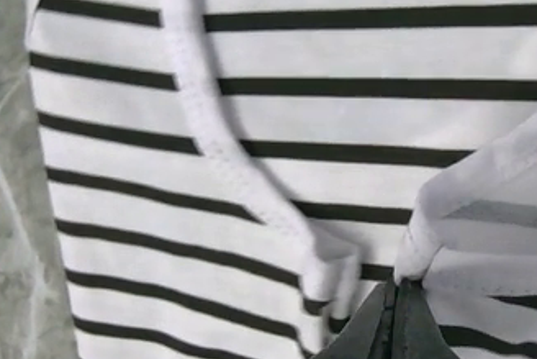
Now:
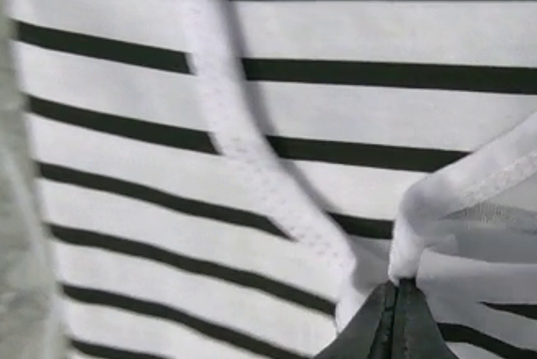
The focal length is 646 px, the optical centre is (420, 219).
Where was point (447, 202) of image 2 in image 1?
moved
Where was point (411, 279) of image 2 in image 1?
moved
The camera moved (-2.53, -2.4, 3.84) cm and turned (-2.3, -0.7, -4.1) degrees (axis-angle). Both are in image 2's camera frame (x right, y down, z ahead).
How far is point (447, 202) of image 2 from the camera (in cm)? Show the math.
Match in image 1: it moved, so can't triangulate
Depth by eye ≈ 14.8 cm
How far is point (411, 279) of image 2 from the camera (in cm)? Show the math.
Match in image 1: it moved, so can't triangulate
Depth by eye ≈ 15.5 cm
